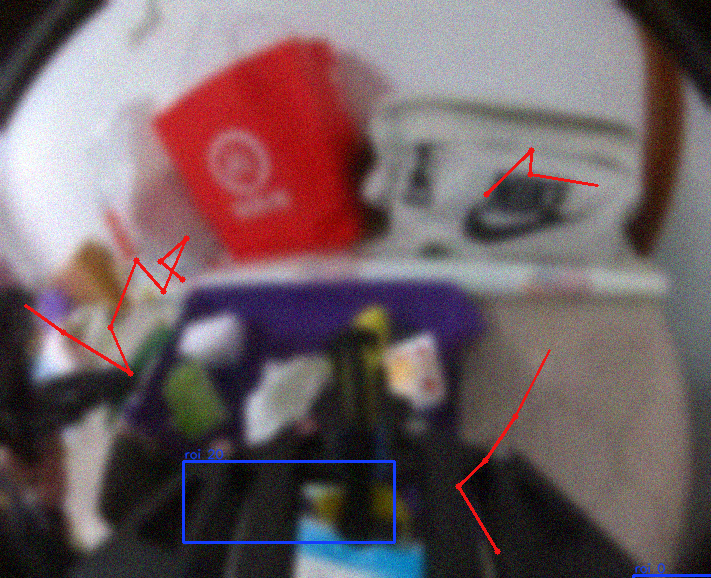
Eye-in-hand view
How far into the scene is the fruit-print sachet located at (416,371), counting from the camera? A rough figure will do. 211 mm
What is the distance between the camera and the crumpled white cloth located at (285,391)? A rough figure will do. 167 mm
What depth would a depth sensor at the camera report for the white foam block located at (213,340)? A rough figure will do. 261 mm
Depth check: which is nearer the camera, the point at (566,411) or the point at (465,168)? the point at (566,411)
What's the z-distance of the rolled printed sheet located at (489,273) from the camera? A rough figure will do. 244 mm
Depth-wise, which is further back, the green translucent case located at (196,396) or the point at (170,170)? the point at (170,170)
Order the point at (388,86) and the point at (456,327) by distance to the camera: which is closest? the point at (456,327)
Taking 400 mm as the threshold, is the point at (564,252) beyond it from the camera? nope
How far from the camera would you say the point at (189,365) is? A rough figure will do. 238 mm
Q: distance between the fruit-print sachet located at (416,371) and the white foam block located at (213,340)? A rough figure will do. 208 mm
